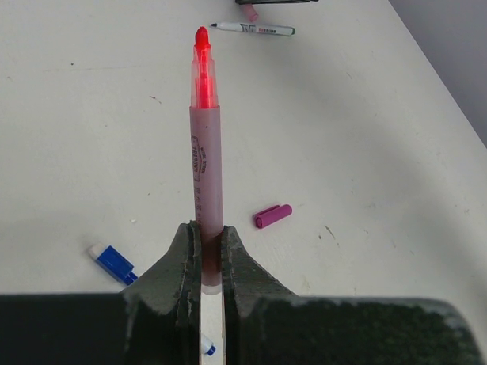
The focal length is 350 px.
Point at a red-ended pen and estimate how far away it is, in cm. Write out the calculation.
Pixel: (204, 109)
Edges: (192, 161), (221, 160)
Span in pixels = √((221 − 192)² + (161 − 160)²) = 29 px
Physical span ≈ 1.0 cm
Depth = focal length × physical span ÷ span in pixels = 350 × 1.0 ÷ 29 = 12.1 cm
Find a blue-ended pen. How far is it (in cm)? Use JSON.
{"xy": [107, 257], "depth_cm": 22.7}
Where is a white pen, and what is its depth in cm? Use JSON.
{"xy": [233, 26], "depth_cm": 40.5}
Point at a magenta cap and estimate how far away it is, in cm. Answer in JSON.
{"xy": [268, 216], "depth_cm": 30.8}
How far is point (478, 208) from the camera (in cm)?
51.7
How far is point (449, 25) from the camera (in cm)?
64.3
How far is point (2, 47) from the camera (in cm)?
26.4
